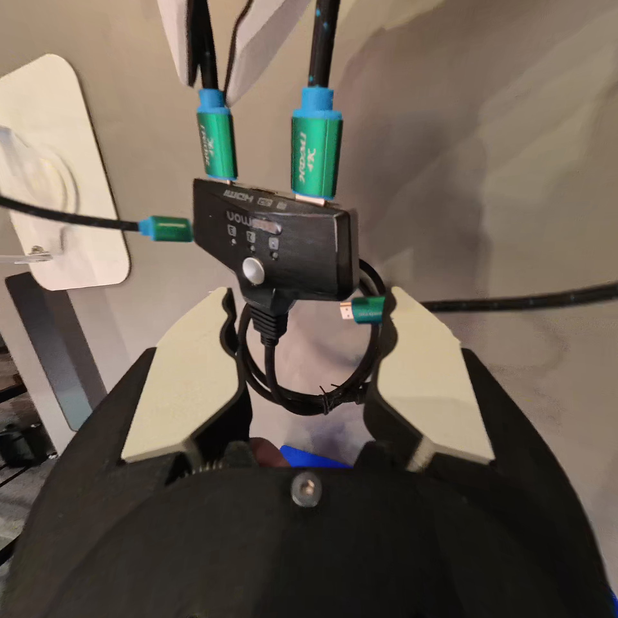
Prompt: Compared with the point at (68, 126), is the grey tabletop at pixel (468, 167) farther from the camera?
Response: no

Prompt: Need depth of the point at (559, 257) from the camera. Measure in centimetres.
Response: That's 18.8 centimetres.

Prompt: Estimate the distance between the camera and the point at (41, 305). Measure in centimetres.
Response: It's roughly 36.3 centimetres from the lens.

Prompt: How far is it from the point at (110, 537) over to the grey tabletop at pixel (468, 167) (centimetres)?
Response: Looks like 25.2 centimetres.

